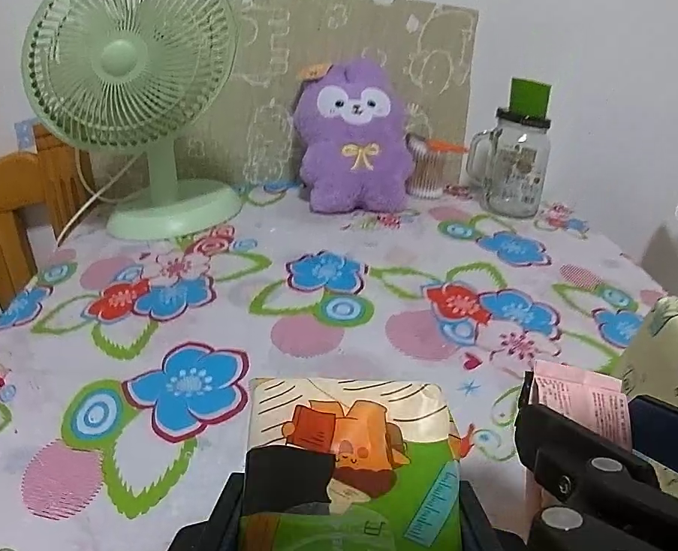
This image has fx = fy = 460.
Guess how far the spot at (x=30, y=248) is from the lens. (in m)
Close to 0.648 metres.
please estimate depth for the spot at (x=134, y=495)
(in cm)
About 20.9 centimetres.
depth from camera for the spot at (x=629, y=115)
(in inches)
Roughly 26.4 inches from the viewpoint.
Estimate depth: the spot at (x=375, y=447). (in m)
Approximately 0.109 metres.
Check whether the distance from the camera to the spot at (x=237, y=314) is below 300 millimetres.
no
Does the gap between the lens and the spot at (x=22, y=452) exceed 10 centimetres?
yes
